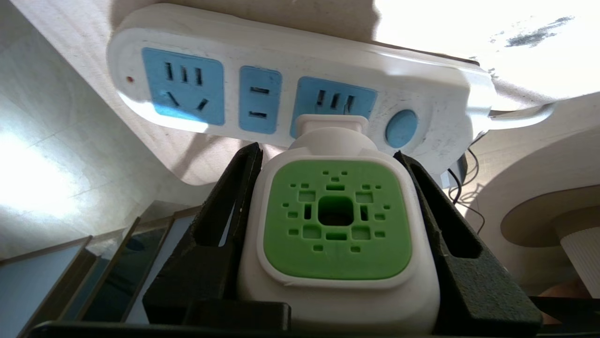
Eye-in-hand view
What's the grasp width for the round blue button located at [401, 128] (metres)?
0.020

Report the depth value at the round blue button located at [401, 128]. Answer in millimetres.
151

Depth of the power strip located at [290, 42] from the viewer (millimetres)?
137

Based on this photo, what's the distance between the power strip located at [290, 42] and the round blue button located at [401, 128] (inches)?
2.7

